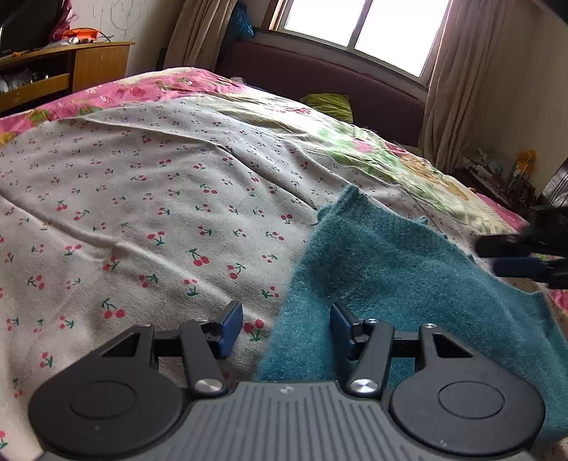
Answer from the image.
Query: Can you tell how far pixel (x=374, y=78) is from the camera? (in m)
Result: 1.6 meters
Query: distance camera pixel (x=256, y=205)
(in m)
Result: 0.3 meters
Query: What depth would a depth sensor at the camera report for pixel (x=467, y=181)? (in m)
Result: 1.3 meters
Query: Which sits in front relative to the camera, pixel (x=480, y=125) or pixel (x=196, y=359)?
Result: pixel (x=196, y=359)
Query: What's the range from the camera to pixel (x=425, y=49)? (in m)
Result: 1.5 meters
Query: Find out if pixel (x=123, y=155) is farther than 0.5 meters from the camera
(Y/N)
Result: N
